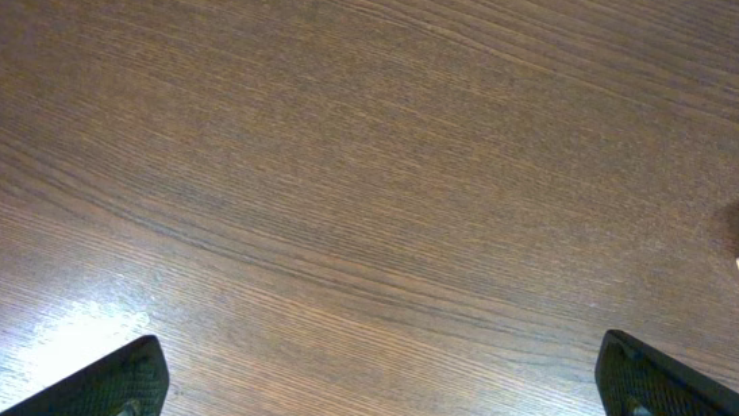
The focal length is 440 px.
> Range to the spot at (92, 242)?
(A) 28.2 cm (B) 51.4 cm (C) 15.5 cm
(A) 28.2 cm
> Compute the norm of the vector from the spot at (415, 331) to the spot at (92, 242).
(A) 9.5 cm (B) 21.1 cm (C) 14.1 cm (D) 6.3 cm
(B) 21.1 cm
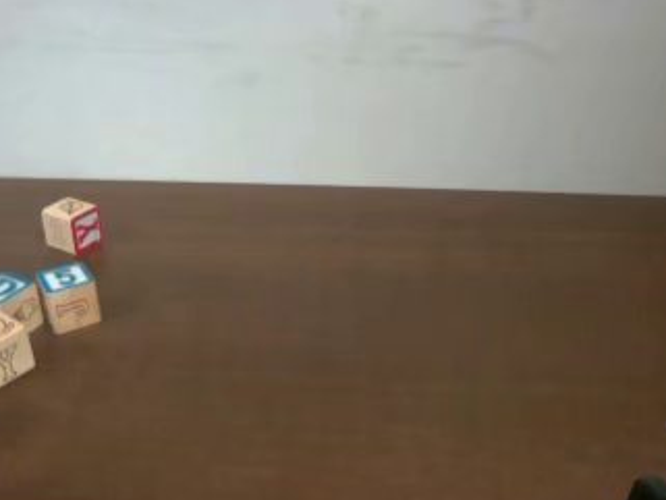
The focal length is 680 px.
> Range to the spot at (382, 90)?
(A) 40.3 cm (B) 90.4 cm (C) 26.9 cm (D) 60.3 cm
(D) 60.3 cm
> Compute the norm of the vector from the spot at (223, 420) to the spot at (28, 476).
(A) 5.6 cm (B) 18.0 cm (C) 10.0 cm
(C) 10.0 cm
